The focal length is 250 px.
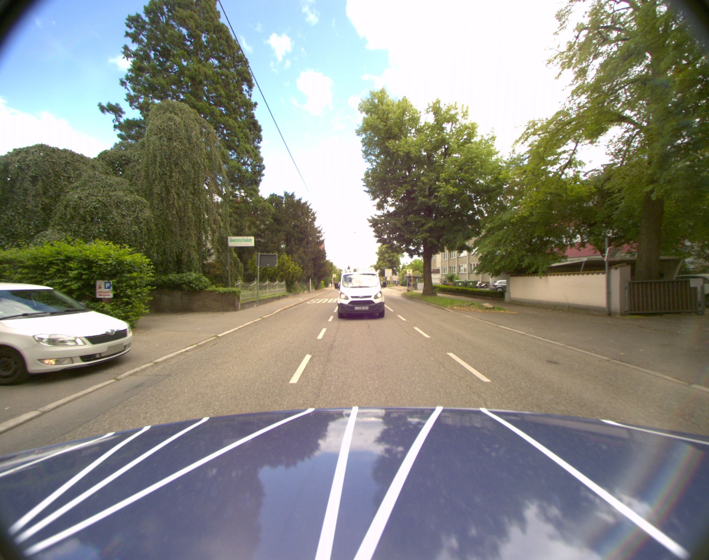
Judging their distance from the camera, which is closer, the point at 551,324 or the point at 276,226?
the point at 551,324

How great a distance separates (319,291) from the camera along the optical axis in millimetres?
34921

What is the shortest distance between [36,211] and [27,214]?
0.23 m

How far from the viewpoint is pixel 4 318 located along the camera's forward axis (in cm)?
462

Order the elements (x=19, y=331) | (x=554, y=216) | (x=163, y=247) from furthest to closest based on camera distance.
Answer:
1. (x=554, y=216)
2. (x=163, y=247)
3. (x=19, y=331)

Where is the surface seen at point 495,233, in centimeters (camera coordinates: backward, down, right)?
(-1642, -325, 920)

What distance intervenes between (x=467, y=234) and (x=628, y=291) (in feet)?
32.4

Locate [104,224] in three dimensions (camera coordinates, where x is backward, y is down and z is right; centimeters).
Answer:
(-833, -195, -843)

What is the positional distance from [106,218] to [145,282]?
8.61 ft

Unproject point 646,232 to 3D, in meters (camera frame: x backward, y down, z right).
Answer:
(-9.46, -1.91, 11.05)

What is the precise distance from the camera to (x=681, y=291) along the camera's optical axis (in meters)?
9.06

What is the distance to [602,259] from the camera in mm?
11014

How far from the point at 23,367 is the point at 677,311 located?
17555 mm

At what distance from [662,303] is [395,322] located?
9687 mm

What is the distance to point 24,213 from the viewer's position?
7916 millimetres

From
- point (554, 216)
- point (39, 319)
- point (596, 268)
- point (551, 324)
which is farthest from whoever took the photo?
point (554, 216)

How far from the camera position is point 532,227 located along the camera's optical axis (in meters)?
14.7

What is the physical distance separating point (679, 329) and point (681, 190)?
14.9 ft

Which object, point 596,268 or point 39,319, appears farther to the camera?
point 596,268

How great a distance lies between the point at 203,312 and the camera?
1222cm

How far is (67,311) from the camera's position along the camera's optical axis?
16.4 feet

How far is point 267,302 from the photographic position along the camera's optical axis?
17134mm

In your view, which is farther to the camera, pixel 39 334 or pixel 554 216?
pixel 554 216
